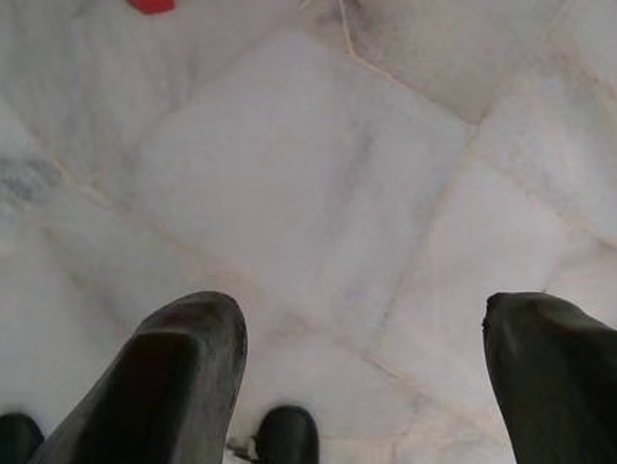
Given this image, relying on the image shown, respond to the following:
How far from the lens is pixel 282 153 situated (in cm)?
68.2

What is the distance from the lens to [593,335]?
72mm

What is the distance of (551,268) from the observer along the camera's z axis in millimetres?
644

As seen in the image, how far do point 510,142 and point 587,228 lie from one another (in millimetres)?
133

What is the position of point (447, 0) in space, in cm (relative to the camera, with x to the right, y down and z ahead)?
(16.4, -27.2, 69.0)

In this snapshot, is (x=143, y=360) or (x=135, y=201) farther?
(x=135, y=201)

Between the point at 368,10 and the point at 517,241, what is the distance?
12.66 inches

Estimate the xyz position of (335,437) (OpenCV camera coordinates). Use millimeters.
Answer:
(31, 232, 637)

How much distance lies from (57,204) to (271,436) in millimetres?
368

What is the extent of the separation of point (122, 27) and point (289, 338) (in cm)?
42.2

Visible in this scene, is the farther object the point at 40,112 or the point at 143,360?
the point at 40,112

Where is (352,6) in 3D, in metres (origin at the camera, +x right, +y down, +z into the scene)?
(0.053, -0.265, 0.696)

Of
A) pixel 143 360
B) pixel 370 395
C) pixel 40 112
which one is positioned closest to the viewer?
pixel 143 360

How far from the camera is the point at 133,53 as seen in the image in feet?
2.345

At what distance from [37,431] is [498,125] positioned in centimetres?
63.9

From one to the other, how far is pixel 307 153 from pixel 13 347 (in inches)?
16.10

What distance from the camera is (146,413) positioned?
0.203 ft

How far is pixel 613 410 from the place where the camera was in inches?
2.36

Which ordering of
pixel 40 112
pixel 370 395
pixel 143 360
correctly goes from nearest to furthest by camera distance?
pixel 143 360, pixel 370 395, pixel 40 112

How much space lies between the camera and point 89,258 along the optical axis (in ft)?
2.259

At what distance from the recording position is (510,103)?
66.9 centimetres

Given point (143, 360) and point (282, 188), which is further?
point (282, 188)

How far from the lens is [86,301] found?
0.683 metres
